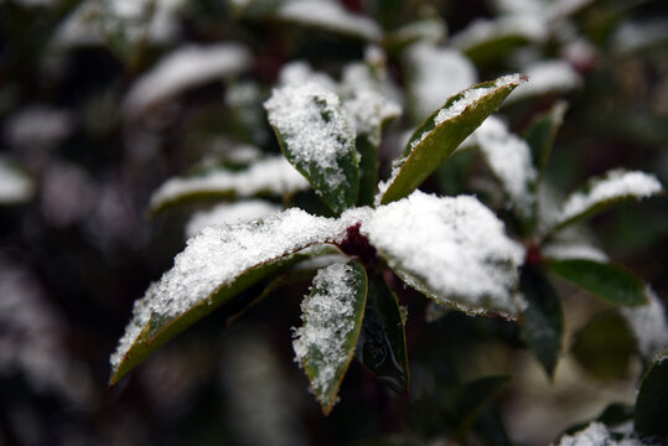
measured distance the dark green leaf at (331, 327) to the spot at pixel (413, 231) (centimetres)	3
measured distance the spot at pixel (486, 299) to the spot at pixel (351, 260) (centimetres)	4
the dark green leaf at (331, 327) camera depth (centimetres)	17
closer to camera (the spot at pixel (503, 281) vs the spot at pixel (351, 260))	spot at pixel (503, 281)
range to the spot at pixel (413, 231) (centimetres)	15
